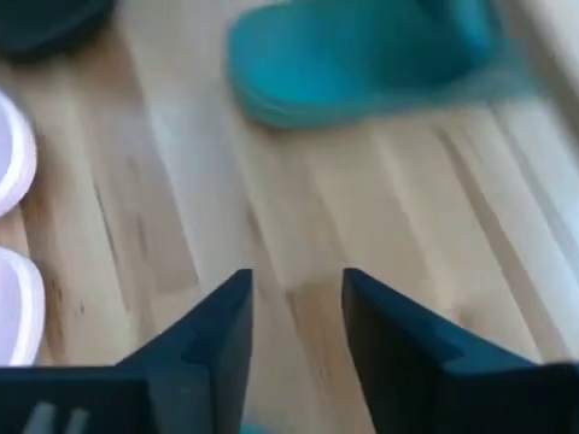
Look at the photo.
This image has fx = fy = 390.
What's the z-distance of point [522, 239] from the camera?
26.4 centimeters
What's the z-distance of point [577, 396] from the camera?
3.8 centimeters
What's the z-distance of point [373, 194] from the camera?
25.8 centimeters
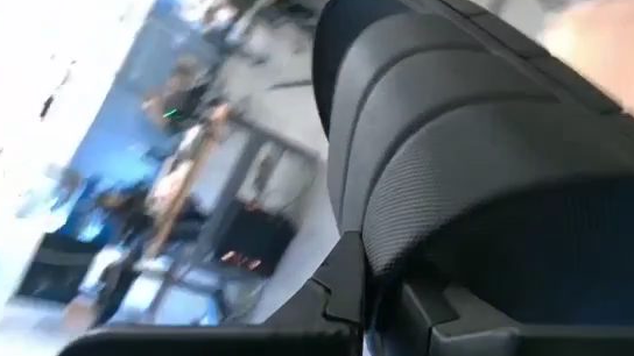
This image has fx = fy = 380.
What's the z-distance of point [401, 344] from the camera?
7.5 centimeters
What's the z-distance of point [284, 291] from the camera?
292.3 centimeters
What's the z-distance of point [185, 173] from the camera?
325.0 centimeters
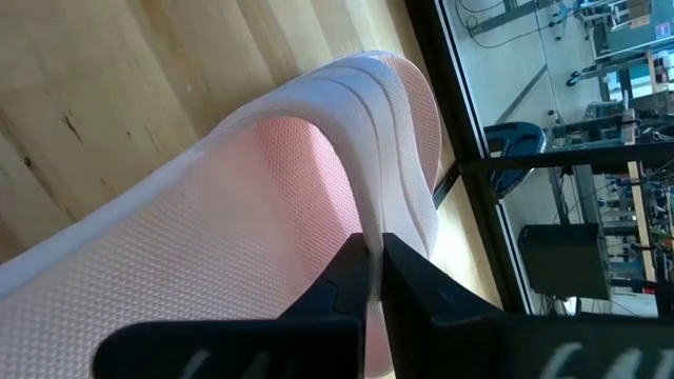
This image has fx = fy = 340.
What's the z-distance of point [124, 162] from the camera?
10.6 centimeters
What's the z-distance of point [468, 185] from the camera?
28.4 centimeters
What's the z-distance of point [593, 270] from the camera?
210.2 centimeters
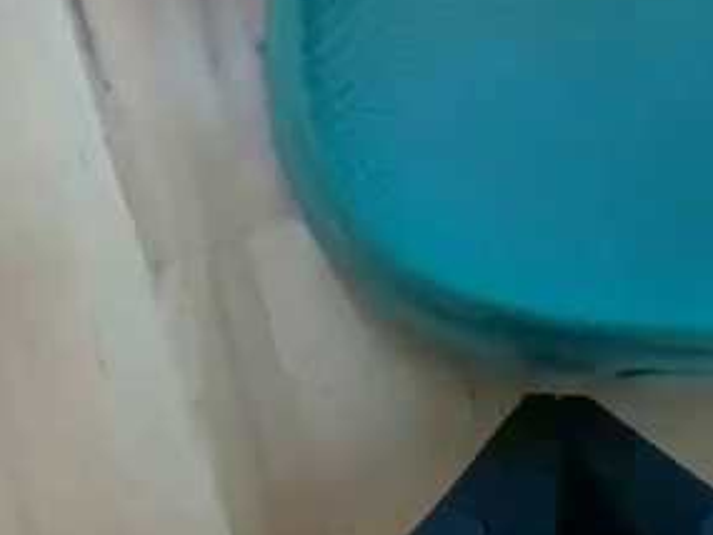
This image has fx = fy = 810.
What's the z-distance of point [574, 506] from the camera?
8.5 centimeters
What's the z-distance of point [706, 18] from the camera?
11.9 centimeters
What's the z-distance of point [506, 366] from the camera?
11.3 centimeters
